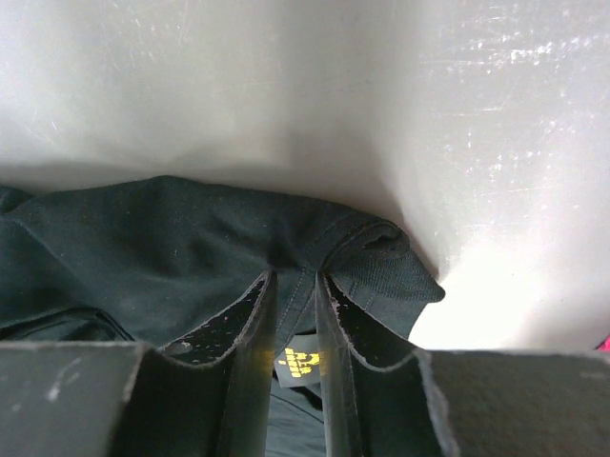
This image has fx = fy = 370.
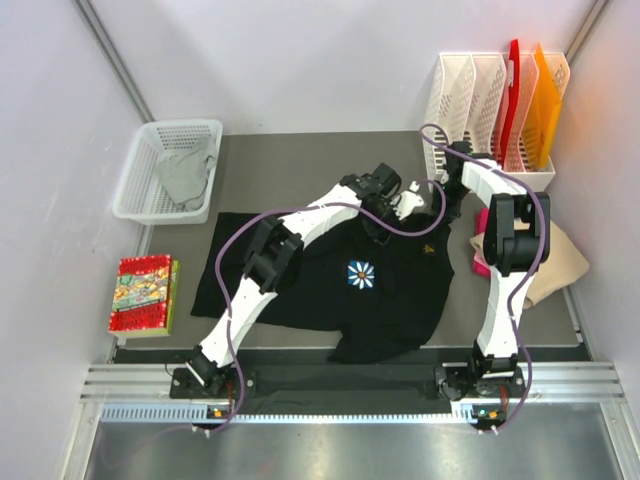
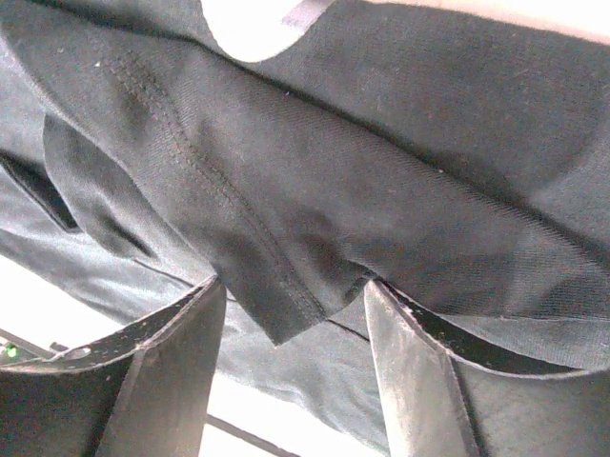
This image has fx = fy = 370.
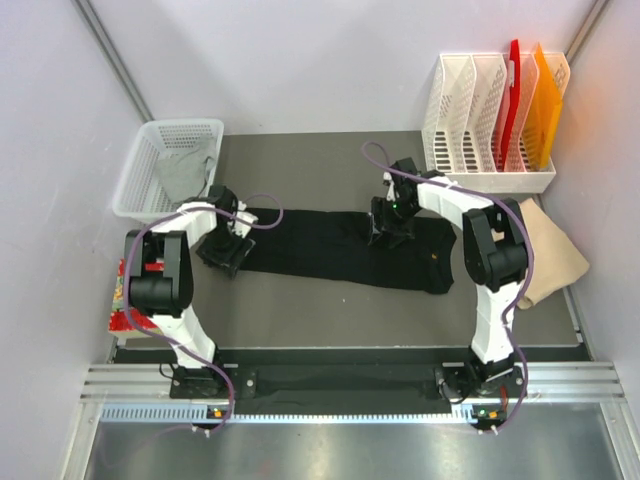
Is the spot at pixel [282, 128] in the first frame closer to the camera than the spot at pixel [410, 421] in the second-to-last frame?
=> No
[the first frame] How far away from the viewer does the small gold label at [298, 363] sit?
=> 20.5 cm
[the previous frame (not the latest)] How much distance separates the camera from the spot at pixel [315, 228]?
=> 12.8 cm
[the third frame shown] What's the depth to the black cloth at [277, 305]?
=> 14.6 cm
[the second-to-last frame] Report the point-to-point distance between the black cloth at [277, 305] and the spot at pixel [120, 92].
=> 9.0 cm
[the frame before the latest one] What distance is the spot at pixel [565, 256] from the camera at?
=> 10.2 cm
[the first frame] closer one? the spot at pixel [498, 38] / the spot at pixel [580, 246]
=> The spot at pixel [498, 38]
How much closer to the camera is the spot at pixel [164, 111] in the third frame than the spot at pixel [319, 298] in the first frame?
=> 2.5 cm
